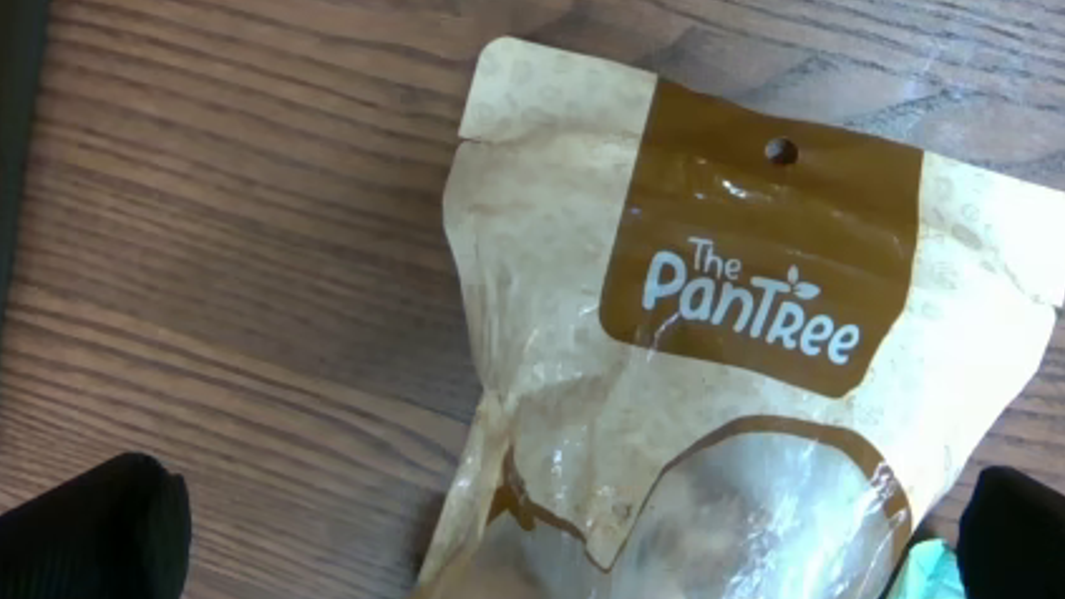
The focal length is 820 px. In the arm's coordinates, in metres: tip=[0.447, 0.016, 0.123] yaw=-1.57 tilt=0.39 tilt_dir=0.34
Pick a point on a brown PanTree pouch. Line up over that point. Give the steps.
Brown PanTree pouch: at (766, 288)
Going straight down, the gripper lands at: (613, 334)
Error right in the picture ≈ 0.034 m
Error up in the picture ≈ 0.010 m
Picture right, in the arm's axes = (cos(yaw), sin(yaw)) = (cos(-1.57), sin(-1.57)) = (0.001, -1.000)
Picture up, in the arm's axes = (-sin(yaw), cos(yaw)) = (1.000, 0.001)
Move = error right × picture right + error up × picture up = 0.034 × (0.001, -1.000) + 0.010 × (1.000, 0.001) = (0.010, -0.034) m
Goal = tip + move = (0.447, 0.016) + (0.010, -0.034) = (0.457, -0.018) m
Length of the move = √(0.010² + (-0.034)²) = 0.035 m
Lined up before moving (within 0.02 m)? 0.035 ≥ 0.02, so no
